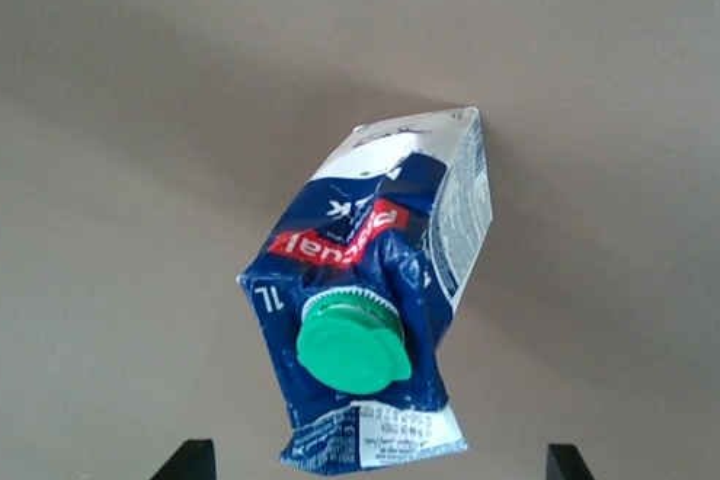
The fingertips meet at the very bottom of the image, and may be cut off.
Tell me how far into the scene the green cap @ (351, 338) sits, measured from the camera. Answer: roughly 15.9 cm
how far up or down should you move the gripper, in its own frame, to line up on the green cap @ (351, 338)? Answer: up: 3.6 cm
